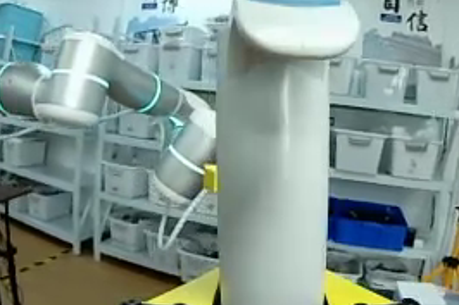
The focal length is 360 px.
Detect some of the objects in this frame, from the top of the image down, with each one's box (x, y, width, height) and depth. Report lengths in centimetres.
- white storage bin: [159, 41, 43, 42]; 227.5 cm
- white storage bin: [119, 43, 40, 29]; 231.2 cm
- white storage bin: [328, 57, 27, 38]; 203.7 cm
- white storage bin: [361, 60, 48, 47]; 203.0 cm
- white storage bin: [416, 67, 43, 47]; 194.0 cm
- white storage bin: [116, 110, 41, 30]; 239.7 cm
- white storage bin: [331, 129, 56, 45]; 196.5 cm
- white storage bin: [2, 138, 45, 29]; 263.6 cm
- white storage bin: [388, 138, 55, 43]; 192.5 cm
- white storage bin: [102, 160, 46, 38]; 232.8 cm
- white storage bin: [26, 190, 46, 31]; 261.4 cm
- blue storage bin: [328, 198, 81, 54]; 194.1 cm
- white storage bin: [109, 212, 38, 40]; 242.5 cm

